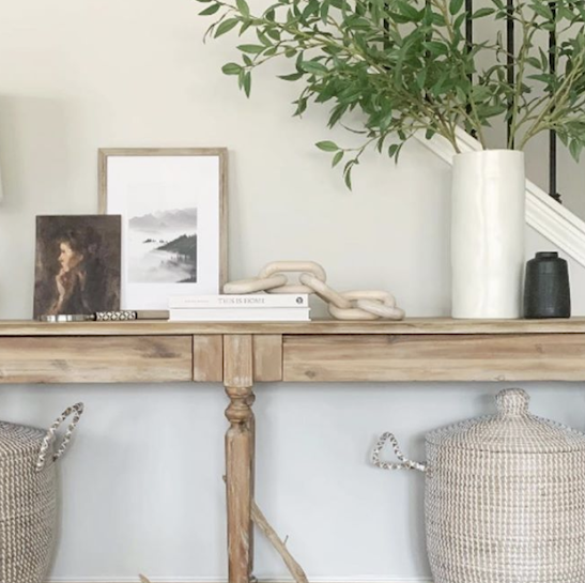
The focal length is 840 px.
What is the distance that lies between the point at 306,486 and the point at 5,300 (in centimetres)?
89

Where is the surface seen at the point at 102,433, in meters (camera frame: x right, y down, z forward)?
(-0.48, 0.36, 2.14)

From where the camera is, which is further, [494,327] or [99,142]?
[99,142]

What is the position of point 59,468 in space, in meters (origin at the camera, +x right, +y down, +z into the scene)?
(-0.59, 0.44, 2.14)

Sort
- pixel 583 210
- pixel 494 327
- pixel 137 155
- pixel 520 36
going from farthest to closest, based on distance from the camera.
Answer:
pixel 583 210 > pixel 520 36 > pixel 137 155 > pixel 494 327

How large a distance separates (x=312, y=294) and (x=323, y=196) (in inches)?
10.2

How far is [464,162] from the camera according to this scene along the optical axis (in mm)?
1892

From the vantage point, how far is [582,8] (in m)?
1.83

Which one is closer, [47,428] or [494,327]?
[494,327]

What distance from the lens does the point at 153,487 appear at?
2151 millimetres

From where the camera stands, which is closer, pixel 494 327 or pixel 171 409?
pixel 494 327

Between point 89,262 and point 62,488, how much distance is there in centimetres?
61

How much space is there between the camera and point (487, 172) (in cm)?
187

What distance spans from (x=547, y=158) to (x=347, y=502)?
5.29 ft

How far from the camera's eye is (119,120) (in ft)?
6.86

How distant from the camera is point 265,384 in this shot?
2142mm

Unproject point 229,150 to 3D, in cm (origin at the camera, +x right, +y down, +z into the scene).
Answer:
(-16, -35, 210)

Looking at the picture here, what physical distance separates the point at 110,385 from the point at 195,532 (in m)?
0.42

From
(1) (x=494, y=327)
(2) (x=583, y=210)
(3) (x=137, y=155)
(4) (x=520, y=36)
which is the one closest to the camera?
(1) (x=494, y=327)

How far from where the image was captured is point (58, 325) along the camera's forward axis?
5.65 feet

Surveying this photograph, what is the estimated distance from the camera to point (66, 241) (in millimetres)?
1939

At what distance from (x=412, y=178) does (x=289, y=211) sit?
32 centimetres

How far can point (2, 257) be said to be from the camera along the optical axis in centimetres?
209
